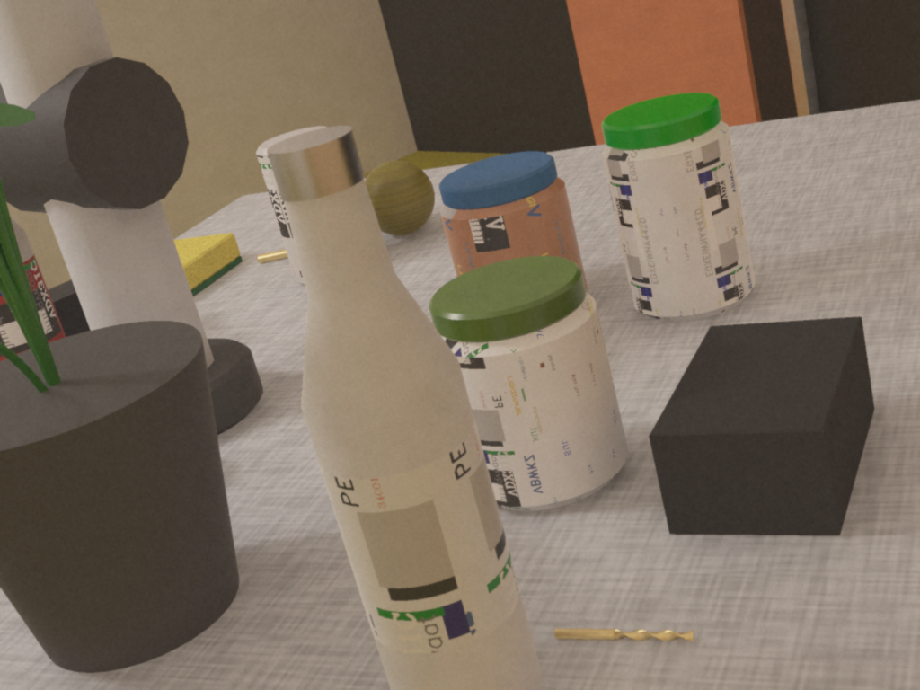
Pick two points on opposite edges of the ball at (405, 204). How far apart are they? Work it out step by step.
Physical span ≈ 6.6 cm
Opposite edges: (391, 160), (414, 231)
Span in pixels = √((414 − 391)² + (231 − 160)²) = 75 px
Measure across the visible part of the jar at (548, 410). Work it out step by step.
Physical span ≈ 12.7 cm
Opposite edges: (496, 262), (580, 498)
Span in pixels = √((580 − 496)² + (498 − 262)²) = 251 px
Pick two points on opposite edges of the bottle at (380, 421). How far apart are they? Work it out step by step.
Physical span ≈ 5.8 cm
Opposite edges: (312, 440), (468, 398)
Span in pixels = √((468 − 312)² + (440 − 398)²) = 162 px
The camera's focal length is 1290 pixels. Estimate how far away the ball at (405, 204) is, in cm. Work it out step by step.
Distance from the camera = focal length × physical span / span in pixels = 1290 × 6.6 / 75 = 113.5 cm
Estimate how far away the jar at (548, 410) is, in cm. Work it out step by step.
Distance from the camera = focal length × physical span / span in pixels = 1290 × 12.7 / 251 = 65.3 cm
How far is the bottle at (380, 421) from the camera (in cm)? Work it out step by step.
Distance from the camera = focal length × physical span / span in pixels = 1290 × 5.8 / 162 = 46.2 cm
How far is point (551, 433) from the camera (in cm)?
61.8
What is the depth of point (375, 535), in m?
0.463
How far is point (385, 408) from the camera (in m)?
0.443
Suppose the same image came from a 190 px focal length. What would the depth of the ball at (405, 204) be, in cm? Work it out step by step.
Distance from the camera = focal length × physical span / span in pixels = 190 × 6.6 / 75 = 16.7 cm
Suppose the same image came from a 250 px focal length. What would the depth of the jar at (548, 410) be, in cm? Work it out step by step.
Distance from the camera = focal length × physical span / span in pixels = 250 × 12.7 / 251 = 12.6 cm
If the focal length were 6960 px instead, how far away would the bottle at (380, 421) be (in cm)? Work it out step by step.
Distance from the camera = focal length × physical span / span in pixels = 6960 × 5.8 / 162 = 249.2 cm
